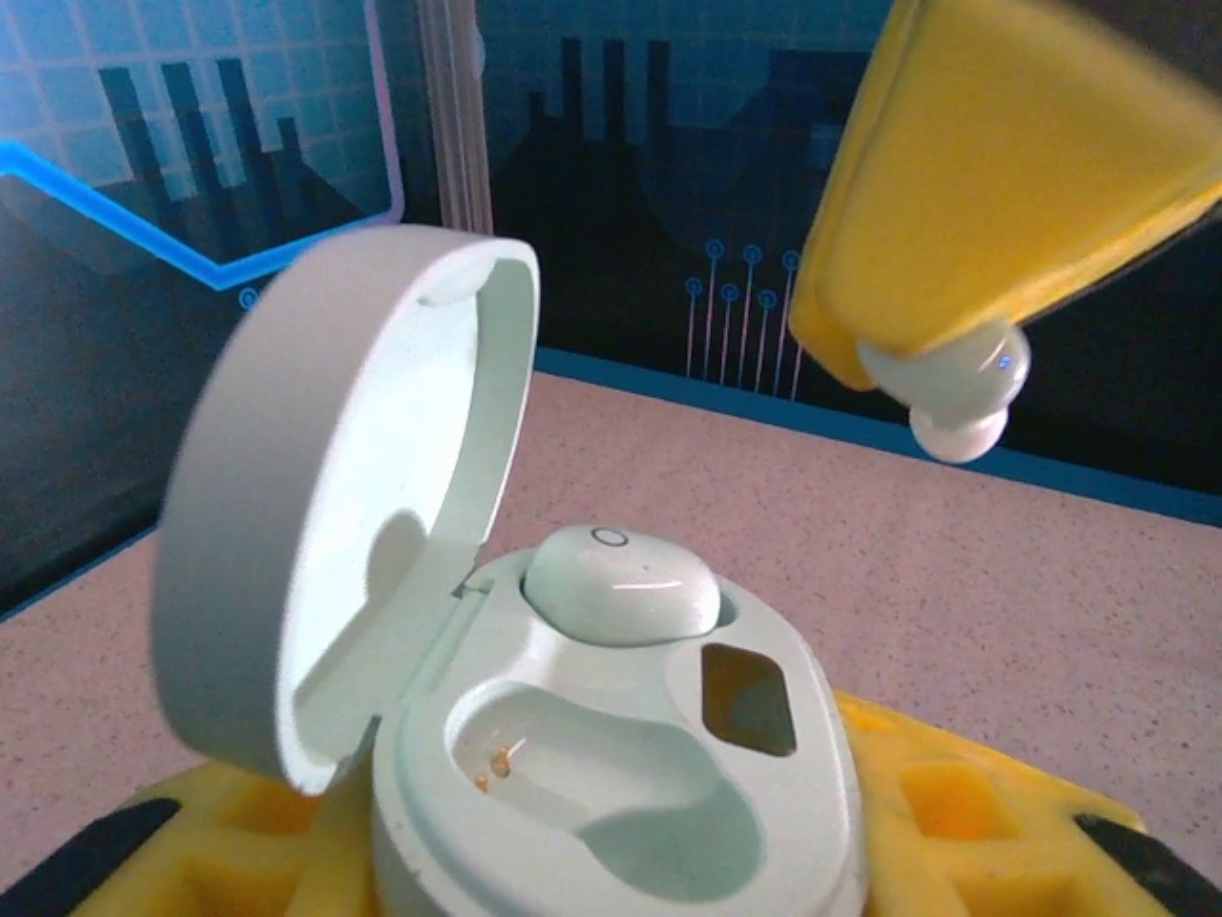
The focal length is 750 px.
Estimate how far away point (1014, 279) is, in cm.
8.0
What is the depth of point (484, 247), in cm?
6.0
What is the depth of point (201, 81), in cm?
52.2
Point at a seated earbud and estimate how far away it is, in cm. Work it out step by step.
Pixel: (619, 585)
Edges: (527, 569), (719, 612)
Size in pixels = √((719 - 527)² + (612 - 569)²) = 197 px
Real size ≈ 2.0 cm
Depth = focal length · real size / size in pixels = 750 · 2.0 / 197 = 7.6 cm
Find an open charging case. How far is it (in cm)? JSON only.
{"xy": [810, 843], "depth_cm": 5.3}
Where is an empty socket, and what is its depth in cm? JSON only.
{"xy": [573, 763], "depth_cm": 5.9}
